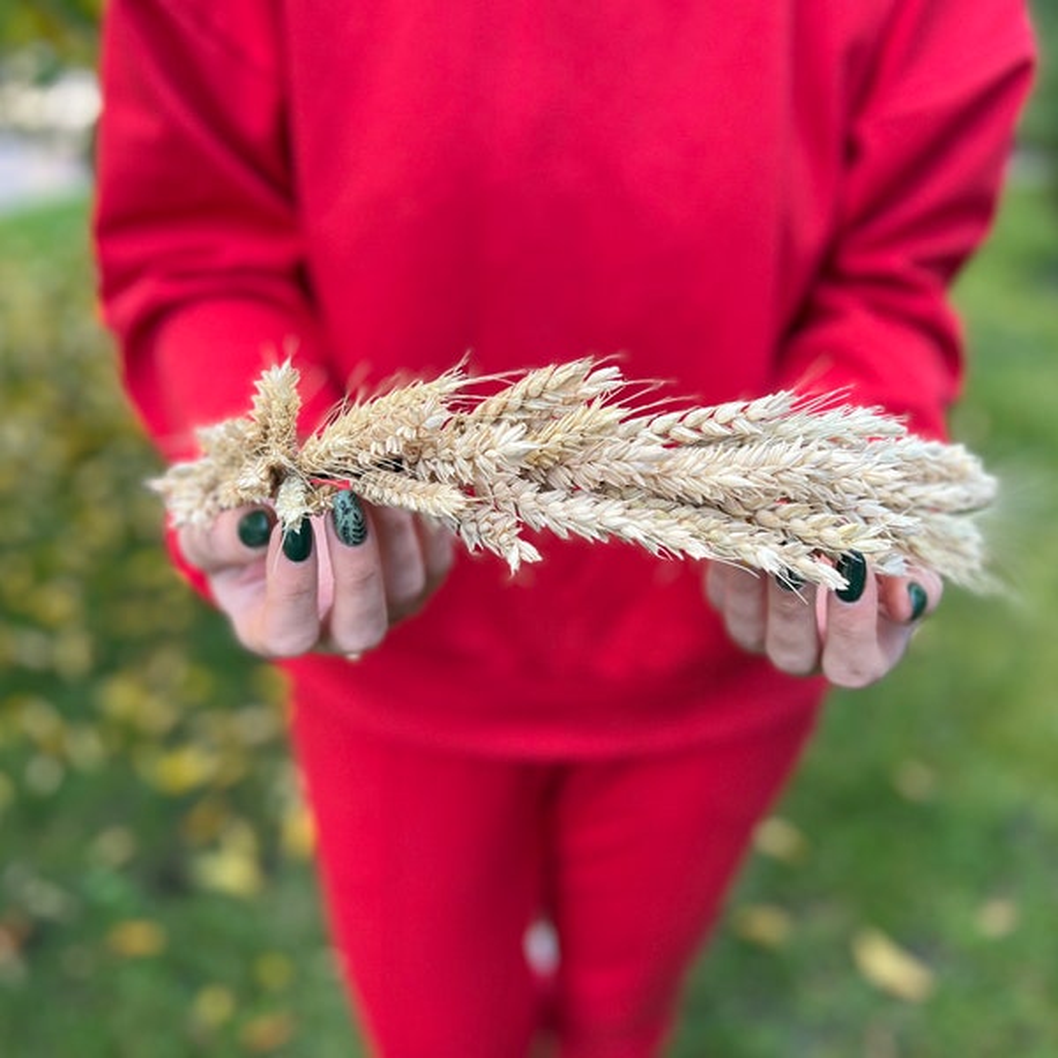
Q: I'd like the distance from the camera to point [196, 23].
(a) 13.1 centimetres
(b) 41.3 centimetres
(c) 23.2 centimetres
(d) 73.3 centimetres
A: d
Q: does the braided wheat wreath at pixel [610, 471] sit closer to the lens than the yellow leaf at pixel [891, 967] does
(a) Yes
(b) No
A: a
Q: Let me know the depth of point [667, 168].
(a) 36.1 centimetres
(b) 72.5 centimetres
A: b
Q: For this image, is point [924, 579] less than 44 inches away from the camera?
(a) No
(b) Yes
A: b
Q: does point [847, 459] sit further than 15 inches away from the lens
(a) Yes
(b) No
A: a
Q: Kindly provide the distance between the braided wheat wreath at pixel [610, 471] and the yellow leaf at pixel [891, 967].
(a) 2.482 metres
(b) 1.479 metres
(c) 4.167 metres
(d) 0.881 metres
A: d
